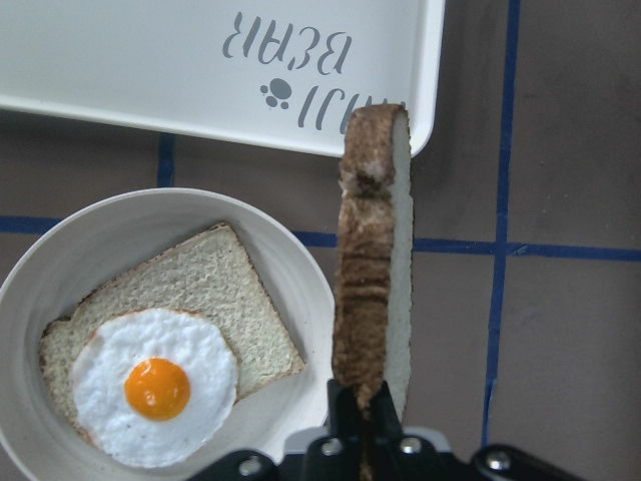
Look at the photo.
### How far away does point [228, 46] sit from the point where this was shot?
29.6 cm

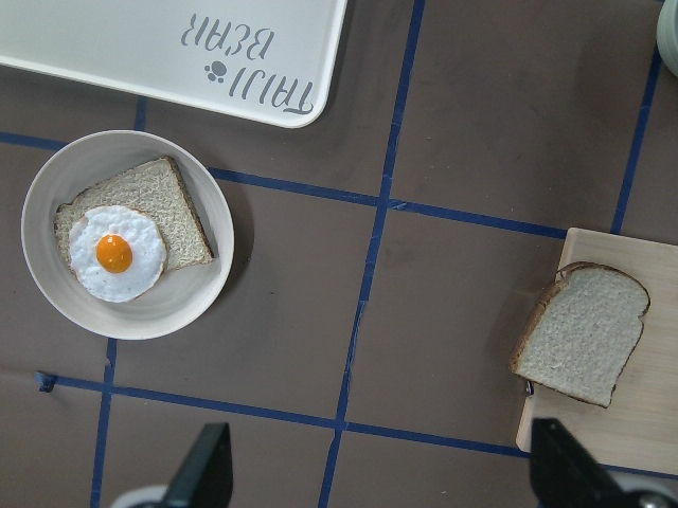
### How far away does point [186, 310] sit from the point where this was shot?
48.4 cm

